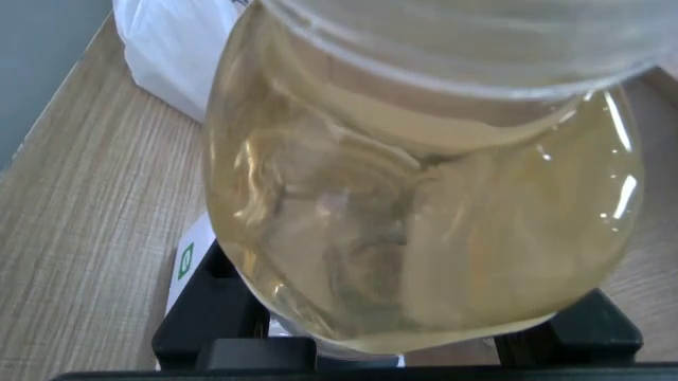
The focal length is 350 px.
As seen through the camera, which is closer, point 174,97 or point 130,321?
point 130,321

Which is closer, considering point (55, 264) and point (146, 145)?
point (55, 264)

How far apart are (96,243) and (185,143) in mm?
99

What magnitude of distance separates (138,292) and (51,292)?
0.036 m

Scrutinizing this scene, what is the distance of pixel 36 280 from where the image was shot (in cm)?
15.8

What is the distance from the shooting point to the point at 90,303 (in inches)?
6.52

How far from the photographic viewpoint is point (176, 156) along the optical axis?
0.246 metres

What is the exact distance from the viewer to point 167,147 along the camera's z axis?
0.804ft

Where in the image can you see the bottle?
(425, 201)

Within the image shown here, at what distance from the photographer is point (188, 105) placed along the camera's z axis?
0.262 m

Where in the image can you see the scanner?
(185, 260)

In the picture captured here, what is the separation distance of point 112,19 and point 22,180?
0.171 metres

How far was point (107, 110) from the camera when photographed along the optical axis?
0.233m

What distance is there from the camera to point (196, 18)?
9.15 inches

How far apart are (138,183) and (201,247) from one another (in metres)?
0.082

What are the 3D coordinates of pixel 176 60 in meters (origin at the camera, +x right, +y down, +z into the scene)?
(-0.114, -0.091, 0.244)

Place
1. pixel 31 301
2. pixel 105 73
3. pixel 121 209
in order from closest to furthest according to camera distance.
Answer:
pixel 31 301
pixel 121 209
pixel 105 73

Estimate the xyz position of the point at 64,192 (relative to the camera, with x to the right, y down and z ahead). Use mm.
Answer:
(-149, 2, 187)

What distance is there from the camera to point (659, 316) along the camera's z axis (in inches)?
11.38
